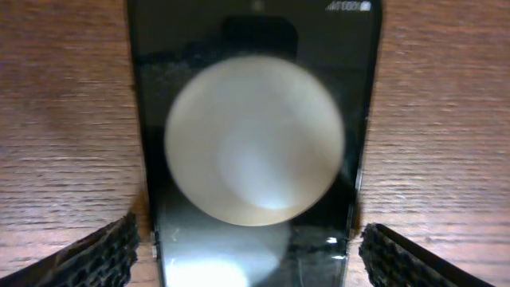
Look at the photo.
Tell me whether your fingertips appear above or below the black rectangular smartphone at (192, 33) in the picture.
Below
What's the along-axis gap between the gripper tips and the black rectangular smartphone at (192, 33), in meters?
0.014 meters
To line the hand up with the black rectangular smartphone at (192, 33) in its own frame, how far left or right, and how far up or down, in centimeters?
Left 1.8 centimeters; up 6.8 centimeters
